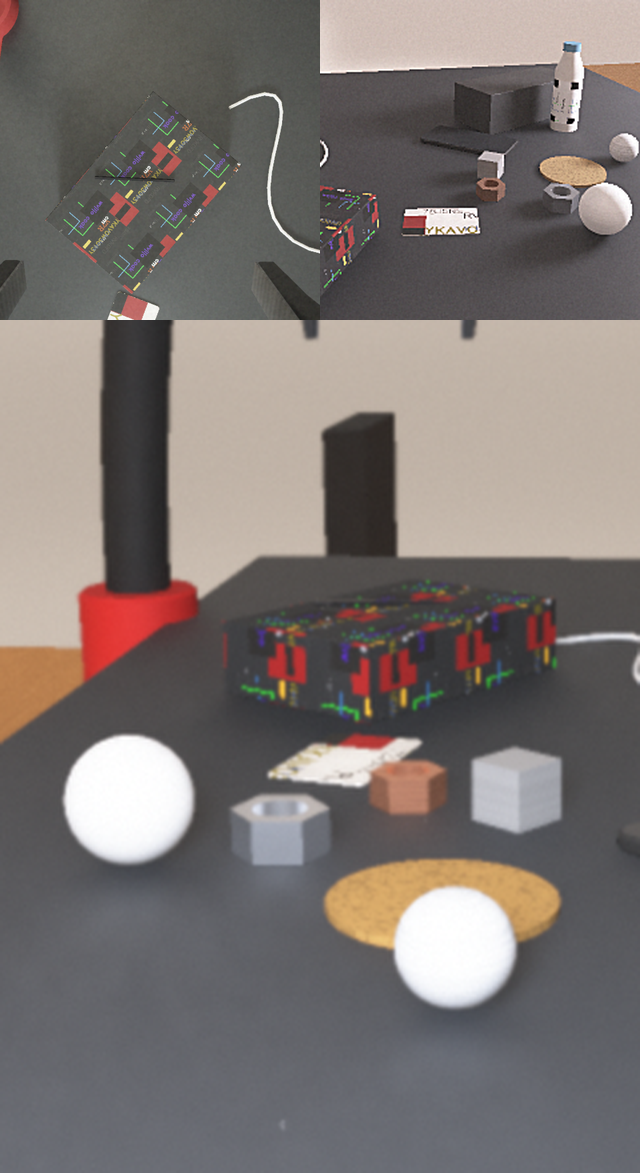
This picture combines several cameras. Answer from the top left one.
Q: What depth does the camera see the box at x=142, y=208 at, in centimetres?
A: 25.6 cm
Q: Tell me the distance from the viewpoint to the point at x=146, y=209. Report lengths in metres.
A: 0.256 m
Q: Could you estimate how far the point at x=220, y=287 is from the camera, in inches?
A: 12.1 in
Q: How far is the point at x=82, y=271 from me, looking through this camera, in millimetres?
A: 297 mm
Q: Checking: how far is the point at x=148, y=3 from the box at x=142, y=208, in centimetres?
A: 24.5 cm
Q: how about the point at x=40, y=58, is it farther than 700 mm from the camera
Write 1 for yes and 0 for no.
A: 0
